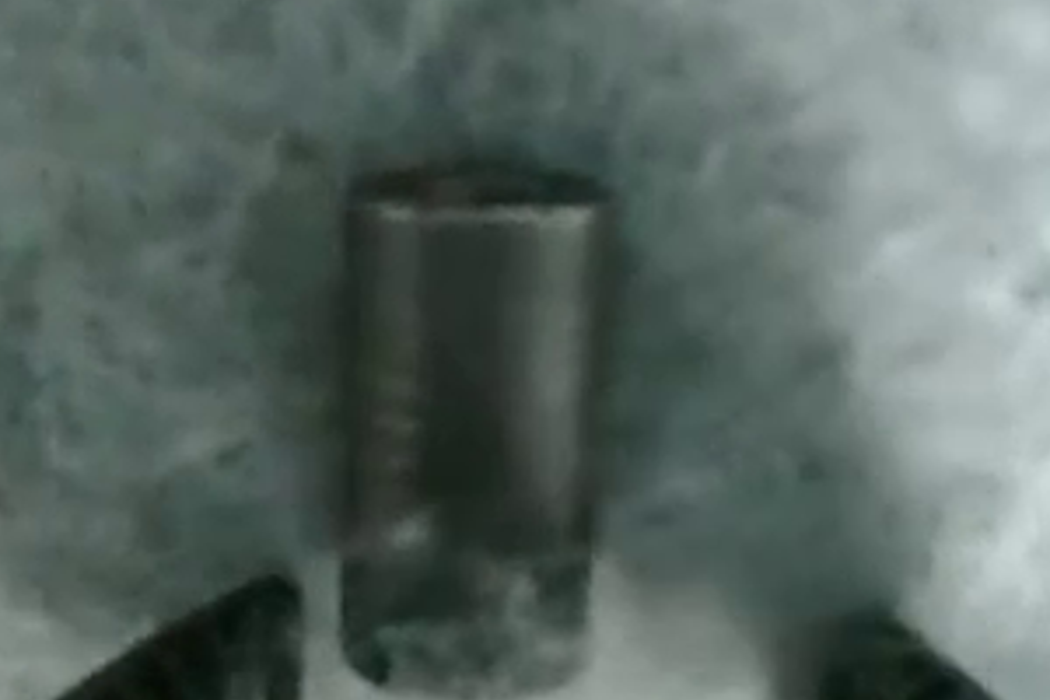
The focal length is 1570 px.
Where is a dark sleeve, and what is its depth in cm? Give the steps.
Position in the image: (470, 414)
Endpoints: (461, 698), (485, 163)
Size in the image = √((485 - 461)² + (698 - 163)²) = 536 px
True size ≈ 3.7 cm
Depth = focal length × true size / size in the image = 1570 × 3.7 / 536 = 10.8 cm
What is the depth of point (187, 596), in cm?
12.1
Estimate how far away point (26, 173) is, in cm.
11.4
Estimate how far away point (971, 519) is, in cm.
11.5
